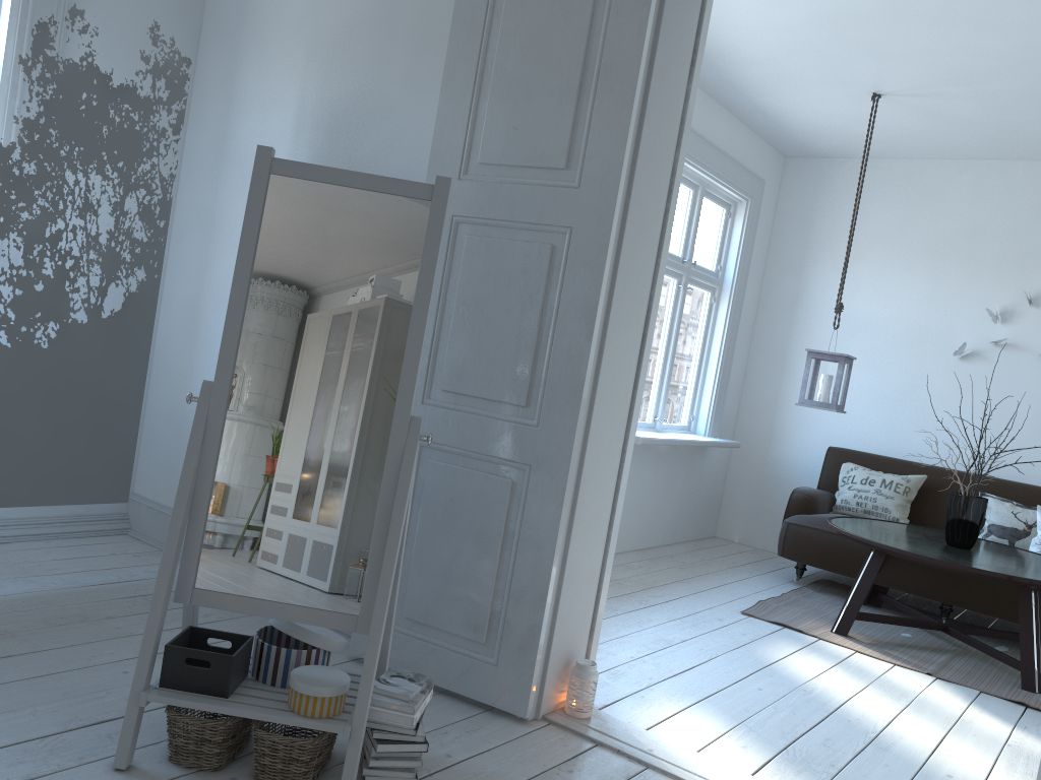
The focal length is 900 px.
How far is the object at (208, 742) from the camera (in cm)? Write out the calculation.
Edges: (167, 735), (250, 735)
Actual size ≈ 20.7 cm
Size in the image = 250 - 167 = 83 px
Distance = focal length · actual size / size in the image = 900 · 20.7 / 83 = 224.5 cm
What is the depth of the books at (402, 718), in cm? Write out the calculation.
Edges: (369, 709), (429, 702)
Actual size ≈ 15.0 cm
Size in the image = √((429 - 369)² + (709 - 702)²) = 60 px
Distance = focal length · actual size / size in the image = 900 · 15.0 / 60 = 225.0 cm
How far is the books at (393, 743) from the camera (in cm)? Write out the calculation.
Edges: (365, 739), (428, 749)
Actual size ≈ 16.0 cm
Size in the image = √((428 - 365)² + (749 - 739)²) = 64 px
Distance = focal length · actual size / size in the image = 900 · 16.0 / 64 = 225.0 cm
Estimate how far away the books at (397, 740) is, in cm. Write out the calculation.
Edges: (366, 739), (428, 748)
Actual size ≈ 15.6 cm
Size in the image = √((428 - 366)² + (748 - 739)²) = 63 px
Distance = focal length · actual size / size in the image = 900 · 15.6 / 63 = 222.9 cm
